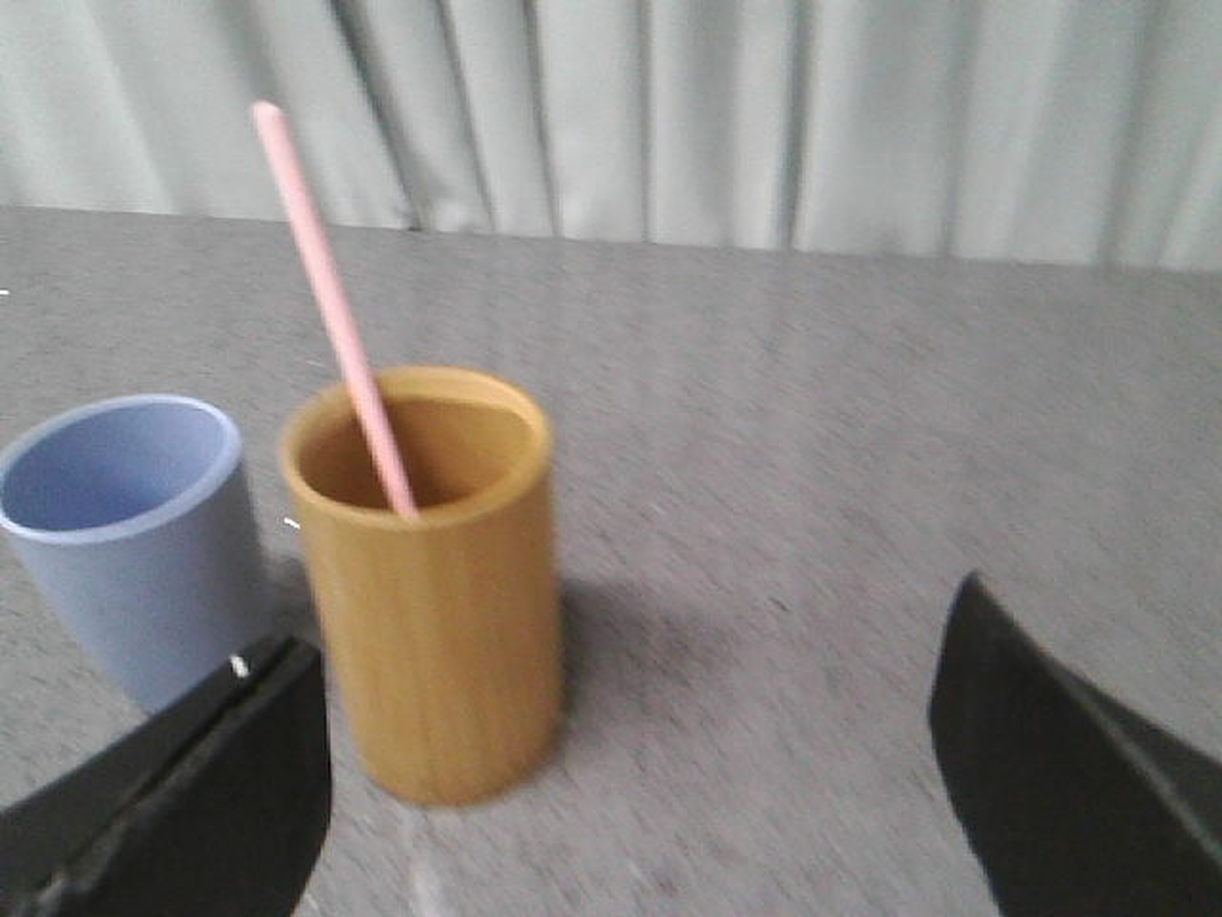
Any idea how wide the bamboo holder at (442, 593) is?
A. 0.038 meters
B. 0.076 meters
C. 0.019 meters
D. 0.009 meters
B
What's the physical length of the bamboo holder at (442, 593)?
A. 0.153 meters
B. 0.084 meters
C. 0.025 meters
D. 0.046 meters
A
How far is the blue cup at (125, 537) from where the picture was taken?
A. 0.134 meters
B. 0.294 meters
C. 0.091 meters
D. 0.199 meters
B
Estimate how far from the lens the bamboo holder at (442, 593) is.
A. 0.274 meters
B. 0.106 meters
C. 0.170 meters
A
